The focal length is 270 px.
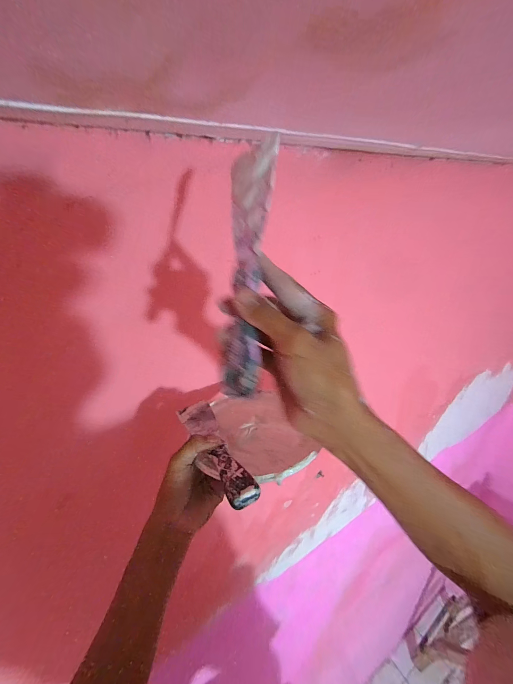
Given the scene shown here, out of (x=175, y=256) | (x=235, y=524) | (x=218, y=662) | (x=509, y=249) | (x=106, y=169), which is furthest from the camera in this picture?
(x=509, y=249)

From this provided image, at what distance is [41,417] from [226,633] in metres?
1.000

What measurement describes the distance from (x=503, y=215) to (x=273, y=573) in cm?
176.6

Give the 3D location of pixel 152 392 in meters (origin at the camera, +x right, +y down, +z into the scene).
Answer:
(-0.168, 0.082, 0.429)

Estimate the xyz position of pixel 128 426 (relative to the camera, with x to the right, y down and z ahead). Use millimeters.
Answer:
(-203, 135, 421)

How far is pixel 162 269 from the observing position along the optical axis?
381mm

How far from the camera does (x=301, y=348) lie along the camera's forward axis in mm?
165

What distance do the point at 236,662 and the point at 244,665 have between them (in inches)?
1.51

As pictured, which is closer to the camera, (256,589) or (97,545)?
(97,545)

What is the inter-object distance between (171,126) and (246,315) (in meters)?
0.308

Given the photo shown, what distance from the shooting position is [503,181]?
119.1 cm

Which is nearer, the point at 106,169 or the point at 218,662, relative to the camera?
the point at 106,169

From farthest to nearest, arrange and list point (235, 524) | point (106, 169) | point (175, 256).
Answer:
point (235, 524) → point (175, 256) → point (106, 169)

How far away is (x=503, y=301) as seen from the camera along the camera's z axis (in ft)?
4.510

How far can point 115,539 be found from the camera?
1.383 ft

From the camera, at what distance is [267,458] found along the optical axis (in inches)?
12.45

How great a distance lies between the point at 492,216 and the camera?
1.294m

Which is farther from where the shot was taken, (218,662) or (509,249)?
(509,249)

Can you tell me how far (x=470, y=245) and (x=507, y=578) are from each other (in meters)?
1.741

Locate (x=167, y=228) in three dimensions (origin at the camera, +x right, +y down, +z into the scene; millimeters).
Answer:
(-123, -156, 368)

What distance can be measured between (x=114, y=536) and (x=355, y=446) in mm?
446

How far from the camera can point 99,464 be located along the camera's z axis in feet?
1.341

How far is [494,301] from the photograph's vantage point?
55.68 inches
